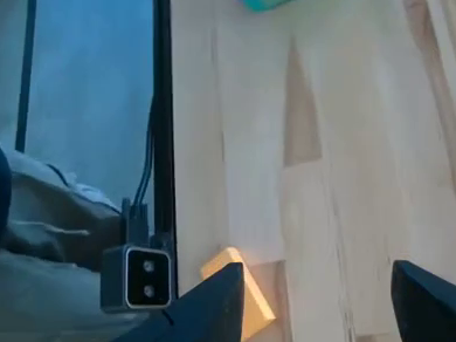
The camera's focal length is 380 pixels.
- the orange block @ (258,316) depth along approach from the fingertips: 12.9 cm
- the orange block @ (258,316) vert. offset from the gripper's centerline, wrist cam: 10.8 cm down
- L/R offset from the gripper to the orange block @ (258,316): 2.9 cm left
